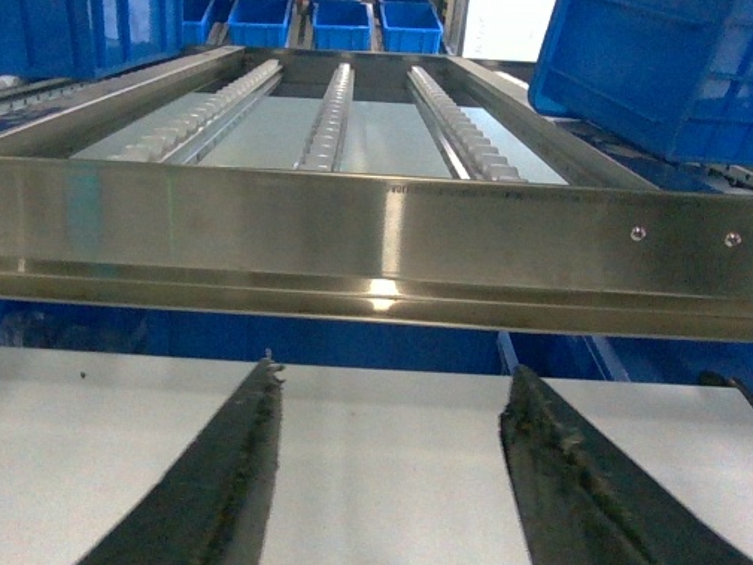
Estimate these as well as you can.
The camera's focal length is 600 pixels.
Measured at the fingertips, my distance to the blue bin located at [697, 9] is 434 mm.
